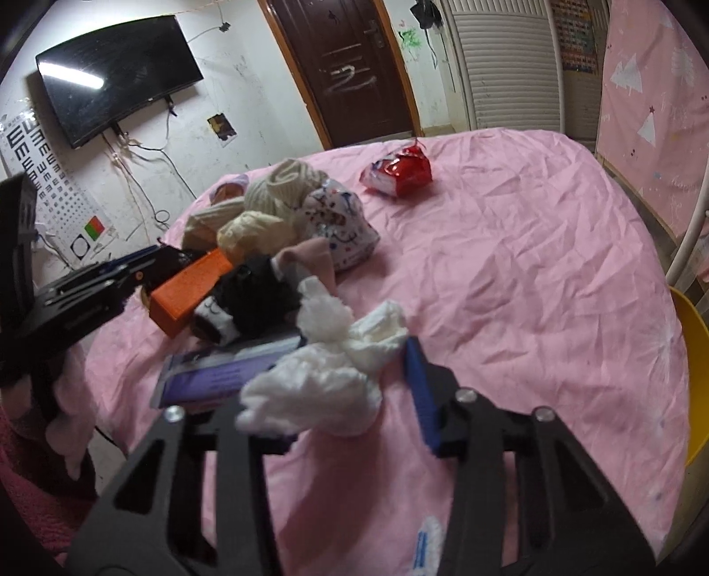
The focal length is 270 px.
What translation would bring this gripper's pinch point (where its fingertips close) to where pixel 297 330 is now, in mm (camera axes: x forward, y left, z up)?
(2, 31, 12)

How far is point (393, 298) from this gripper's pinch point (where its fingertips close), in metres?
0.037

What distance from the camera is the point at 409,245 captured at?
173 mm

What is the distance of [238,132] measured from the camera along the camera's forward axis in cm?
154.4

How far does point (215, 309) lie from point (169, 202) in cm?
125.2

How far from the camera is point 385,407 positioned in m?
0.107

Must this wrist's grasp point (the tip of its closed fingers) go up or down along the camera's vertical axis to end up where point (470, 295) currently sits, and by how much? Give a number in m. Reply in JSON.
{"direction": "up", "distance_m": 0.029}

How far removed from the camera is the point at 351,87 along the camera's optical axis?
6.149 ft

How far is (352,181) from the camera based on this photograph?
255 millimetres

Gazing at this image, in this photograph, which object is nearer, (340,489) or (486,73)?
(340,489)

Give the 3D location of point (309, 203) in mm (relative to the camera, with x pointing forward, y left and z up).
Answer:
(171, 32, 50)

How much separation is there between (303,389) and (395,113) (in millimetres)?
2457

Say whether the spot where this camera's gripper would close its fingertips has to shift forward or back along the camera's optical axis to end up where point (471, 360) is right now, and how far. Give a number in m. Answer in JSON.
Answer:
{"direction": "back", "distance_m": 0.018}

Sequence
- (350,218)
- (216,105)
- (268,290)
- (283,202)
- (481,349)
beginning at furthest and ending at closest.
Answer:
(216,105) → (283,202) → (350,218) → (268,290) → (481,349)

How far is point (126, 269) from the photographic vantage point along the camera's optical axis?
5.25 inches

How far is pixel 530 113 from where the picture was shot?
1298 millimetres

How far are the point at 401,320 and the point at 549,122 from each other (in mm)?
2069

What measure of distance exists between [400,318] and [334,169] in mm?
218

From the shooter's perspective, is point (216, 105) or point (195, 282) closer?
point (195, 282)

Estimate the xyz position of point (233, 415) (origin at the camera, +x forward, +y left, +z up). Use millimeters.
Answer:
(68, 38, -41)

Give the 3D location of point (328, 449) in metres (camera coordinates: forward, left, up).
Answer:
(0.099, 0.013, -0.072)

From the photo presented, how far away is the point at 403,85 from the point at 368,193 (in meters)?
2.184

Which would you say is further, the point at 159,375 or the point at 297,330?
the point at 159,375

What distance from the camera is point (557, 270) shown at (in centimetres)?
12.0

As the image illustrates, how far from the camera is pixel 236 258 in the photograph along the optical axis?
0.160 m

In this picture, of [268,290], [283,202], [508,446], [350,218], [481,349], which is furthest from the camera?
[283,202]

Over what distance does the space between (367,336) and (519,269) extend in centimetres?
9.1
